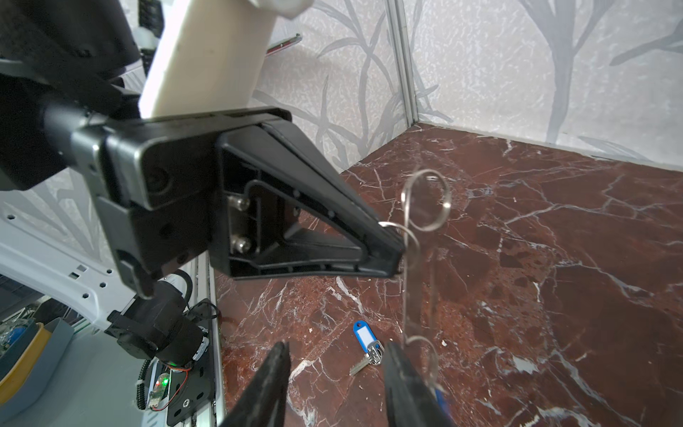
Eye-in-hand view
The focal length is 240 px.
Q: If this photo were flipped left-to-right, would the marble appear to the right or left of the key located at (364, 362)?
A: left
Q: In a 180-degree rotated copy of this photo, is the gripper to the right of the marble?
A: yes
